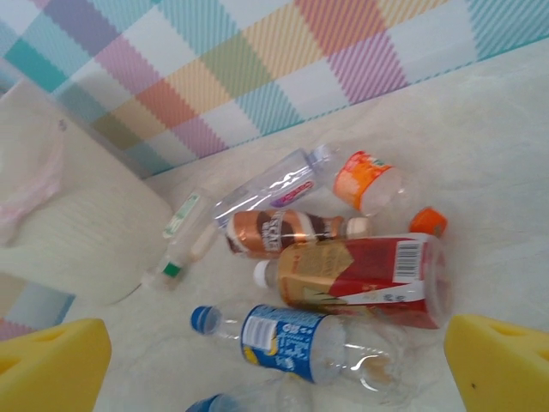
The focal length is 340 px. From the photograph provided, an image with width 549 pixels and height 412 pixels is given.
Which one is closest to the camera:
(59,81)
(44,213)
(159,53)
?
(44,213)

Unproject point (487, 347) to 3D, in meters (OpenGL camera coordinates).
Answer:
(0.049, -0.032, -0.076)

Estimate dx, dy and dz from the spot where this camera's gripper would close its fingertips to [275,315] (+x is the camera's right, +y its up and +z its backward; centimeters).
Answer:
(0.3, -6.2, -21.0)

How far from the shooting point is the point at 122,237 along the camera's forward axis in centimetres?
51.1

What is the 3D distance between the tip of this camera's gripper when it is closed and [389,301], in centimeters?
18.3

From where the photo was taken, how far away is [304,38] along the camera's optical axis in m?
0.46

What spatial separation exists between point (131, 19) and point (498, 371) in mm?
578

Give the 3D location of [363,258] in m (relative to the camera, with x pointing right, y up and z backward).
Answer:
(0.075, -0.042, -0.274)

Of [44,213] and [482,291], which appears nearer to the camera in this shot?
[482,291]

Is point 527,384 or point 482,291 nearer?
point 527,384

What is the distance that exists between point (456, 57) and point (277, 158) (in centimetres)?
27.7

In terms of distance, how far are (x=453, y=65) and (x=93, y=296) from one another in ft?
2.09

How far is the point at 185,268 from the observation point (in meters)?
0.51

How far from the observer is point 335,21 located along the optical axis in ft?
1.41

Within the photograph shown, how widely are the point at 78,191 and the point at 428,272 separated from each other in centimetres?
43.7

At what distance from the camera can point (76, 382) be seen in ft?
0.26

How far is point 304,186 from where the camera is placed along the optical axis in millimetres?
421

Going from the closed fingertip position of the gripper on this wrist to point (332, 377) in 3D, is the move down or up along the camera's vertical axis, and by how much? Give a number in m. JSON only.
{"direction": "down", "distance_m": 0.098}

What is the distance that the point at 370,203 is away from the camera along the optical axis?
334 millimetres

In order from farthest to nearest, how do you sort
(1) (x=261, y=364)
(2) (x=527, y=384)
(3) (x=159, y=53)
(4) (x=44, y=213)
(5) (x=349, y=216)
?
(3) (x=159, y=53) → (4) (x=44, y=213) → (5) (x=349, y=216) → (1) (x=261, y=364) → (2) (x=527, y=384)

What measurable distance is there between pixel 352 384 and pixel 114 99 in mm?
620

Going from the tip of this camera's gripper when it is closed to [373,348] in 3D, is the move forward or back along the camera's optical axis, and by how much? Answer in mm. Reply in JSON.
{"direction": "forward", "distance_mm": 183}

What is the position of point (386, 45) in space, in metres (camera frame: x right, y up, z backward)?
(0.152, 0.212, -0.439)

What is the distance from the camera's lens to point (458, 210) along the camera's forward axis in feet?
1.05

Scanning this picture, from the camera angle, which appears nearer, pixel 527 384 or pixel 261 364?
pixel 527 384

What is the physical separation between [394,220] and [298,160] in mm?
136

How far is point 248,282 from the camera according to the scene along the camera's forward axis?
423 millimetres
